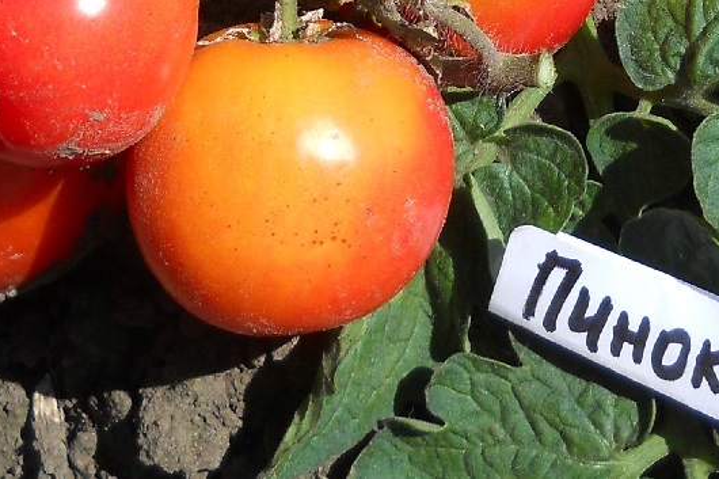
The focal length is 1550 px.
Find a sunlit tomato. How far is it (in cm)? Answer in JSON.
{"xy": [292, 181], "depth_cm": 25.9}
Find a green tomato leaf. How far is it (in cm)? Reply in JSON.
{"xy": [704, 262], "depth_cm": 29.9}
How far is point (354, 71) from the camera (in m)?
0.265
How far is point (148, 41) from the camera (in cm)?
25.2
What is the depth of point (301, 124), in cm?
25.9
